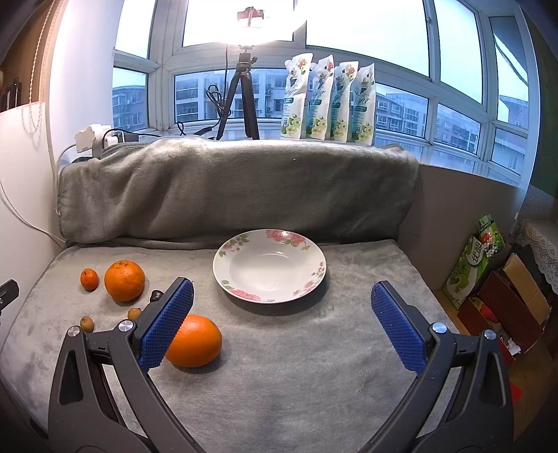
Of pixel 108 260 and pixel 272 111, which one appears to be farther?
pixel 272 111

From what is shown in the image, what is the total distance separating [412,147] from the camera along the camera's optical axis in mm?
1134

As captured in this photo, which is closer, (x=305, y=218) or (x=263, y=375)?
(x=263, y=375)

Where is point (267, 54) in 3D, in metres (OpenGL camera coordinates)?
(-0.068, 0.825, -0.831)

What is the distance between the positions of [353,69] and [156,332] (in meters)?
0.602

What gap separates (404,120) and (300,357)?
138.8cm

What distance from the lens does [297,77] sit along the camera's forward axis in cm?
44.5

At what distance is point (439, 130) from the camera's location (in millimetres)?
1071

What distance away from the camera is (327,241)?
1.433ft

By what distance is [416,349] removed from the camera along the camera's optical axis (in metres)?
0.058

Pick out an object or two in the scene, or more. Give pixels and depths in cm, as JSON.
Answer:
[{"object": "blanket-draped ledge", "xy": [227, 188], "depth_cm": 35.5}, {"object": "floral white plate", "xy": [269, 265], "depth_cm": 36.8}, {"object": "smooth orange", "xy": [195, 340], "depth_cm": 18.6}, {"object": "tripod", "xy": [249, 104], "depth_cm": 39.0}]

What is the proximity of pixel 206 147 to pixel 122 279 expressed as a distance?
0.257 metres

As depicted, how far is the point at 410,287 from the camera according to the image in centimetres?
31.3

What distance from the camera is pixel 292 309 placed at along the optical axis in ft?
0.951

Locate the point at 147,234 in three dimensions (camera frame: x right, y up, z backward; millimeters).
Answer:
(-280, -29, -389)

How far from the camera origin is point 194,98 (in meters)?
0.964

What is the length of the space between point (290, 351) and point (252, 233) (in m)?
0.234
